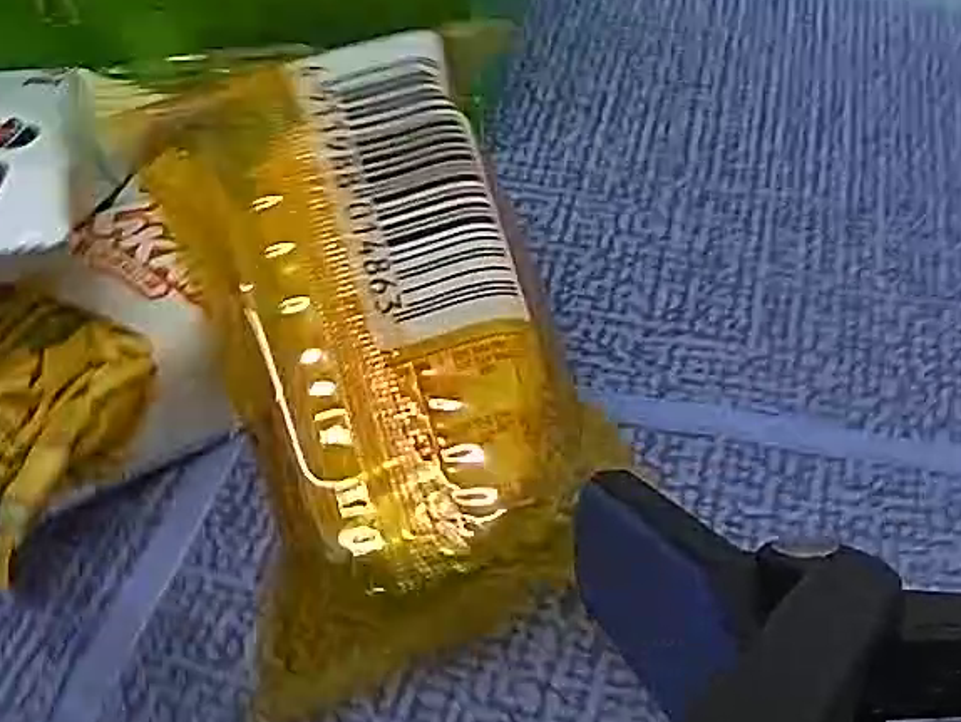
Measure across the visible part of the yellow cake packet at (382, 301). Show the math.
Actual size ≈ 9.2 cm
Opposite edges: (332, 54), (453, 643)
Size in pixels = sqrt((453 - 332)^2 + (643 - 54)^2) = 601 px
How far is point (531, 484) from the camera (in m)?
0.17
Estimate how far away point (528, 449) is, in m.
0.17
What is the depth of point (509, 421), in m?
0.17
